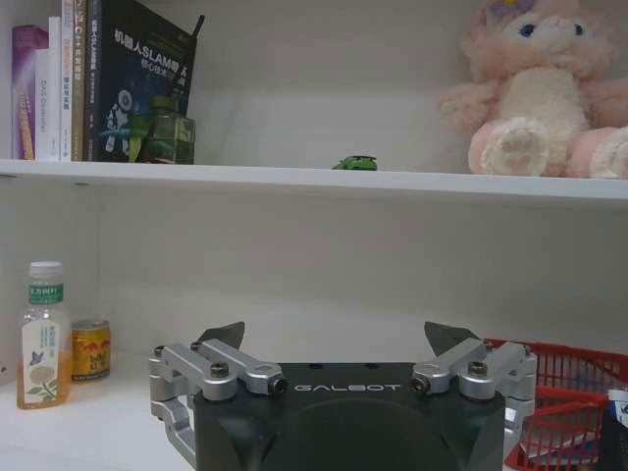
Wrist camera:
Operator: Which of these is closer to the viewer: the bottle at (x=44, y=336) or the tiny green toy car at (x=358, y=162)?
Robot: The tiny green toy car
